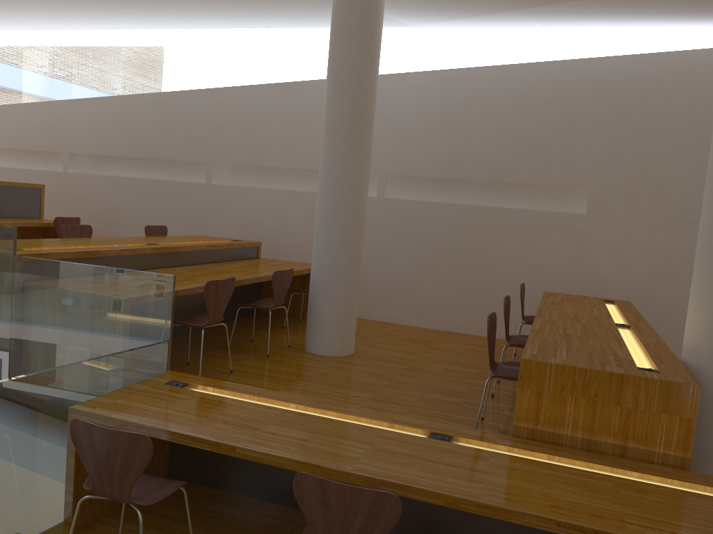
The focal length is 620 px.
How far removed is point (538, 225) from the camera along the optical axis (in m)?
6.34

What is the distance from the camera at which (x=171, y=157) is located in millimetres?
7695

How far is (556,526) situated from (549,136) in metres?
4.84

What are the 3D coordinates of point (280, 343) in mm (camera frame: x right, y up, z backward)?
(-663, -675, -5418)

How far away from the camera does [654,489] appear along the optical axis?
8.03ft

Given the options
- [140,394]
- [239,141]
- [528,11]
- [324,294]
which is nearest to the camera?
[140,394]

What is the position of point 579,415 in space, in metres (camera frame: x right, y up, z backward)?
(1.02, -0.68, -2.83)

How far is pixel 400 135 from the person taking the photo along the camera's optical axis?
22.1 feet

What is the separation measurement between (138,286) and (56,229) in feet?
12.9

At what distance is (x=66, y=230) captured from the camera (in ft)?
18.3

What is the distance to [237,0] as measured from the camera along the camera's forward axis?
6458mm

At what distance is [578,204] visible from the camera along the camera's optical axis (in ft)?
21.0

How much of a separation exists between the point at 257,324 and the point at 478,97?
3.27m

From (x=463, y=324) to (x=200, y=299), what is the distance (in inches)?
109

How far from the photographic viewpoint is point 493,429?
3679 mm

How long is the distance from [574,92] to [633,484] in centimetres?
463

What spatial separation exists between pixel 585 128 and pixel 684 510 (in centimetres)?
459

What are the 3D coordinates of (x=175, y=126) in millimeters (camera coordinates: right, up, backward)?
(-2248, 1739, -7653)

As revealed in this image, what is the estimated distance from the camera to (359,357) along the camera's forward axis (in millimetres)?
5163

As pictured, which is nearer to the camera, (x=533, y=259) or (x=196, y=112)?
(x=533, y=259)

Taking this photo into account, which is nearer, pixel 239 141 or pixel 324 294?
pixel 324 294

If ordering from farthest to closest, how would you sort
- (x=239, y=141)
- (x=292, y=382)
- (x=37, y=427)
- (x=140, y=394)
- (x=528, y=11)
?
(x=239, y=141)
(x=528, y=11)
(x=292, y=382)
(x=140, y=394)
(x=37, y=427)

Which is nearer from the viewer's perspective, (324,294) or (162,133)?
(324,294)
